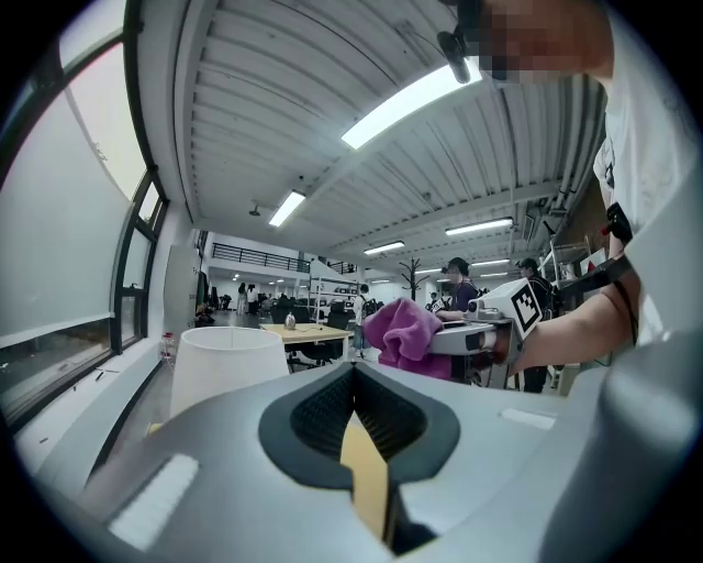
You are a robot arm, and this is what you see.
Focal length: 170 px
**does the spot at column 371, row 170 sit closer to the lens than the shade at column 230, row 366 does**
no

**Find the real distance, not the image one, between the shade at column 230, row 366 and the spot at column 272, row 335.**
11 centimeters

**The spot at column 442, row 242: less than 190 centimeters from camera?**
no

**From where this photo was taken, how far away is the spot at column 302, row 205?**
258 centimeters

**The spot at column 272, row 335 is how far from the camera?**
25 centimeters

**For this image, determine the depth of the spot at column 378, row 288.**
554 centimeters

